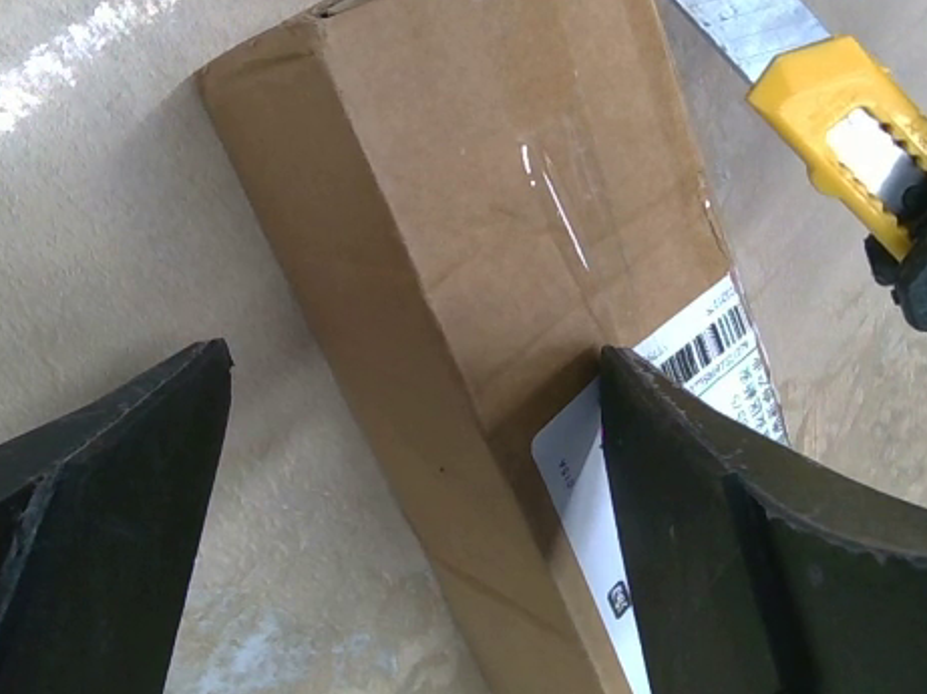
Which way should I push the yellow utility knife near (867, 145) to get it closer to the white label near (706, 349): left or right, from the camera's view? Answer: Left
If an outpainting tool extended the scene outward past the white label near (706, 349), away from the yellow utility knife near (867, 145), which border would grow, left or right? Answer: Left
